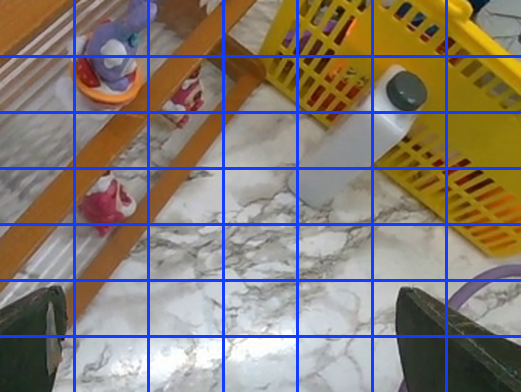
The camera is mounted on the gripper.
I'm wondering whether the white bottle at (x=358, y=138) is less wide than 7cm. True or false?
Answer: true
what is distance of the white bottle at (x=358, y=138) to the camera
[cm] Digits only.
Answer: 53.6
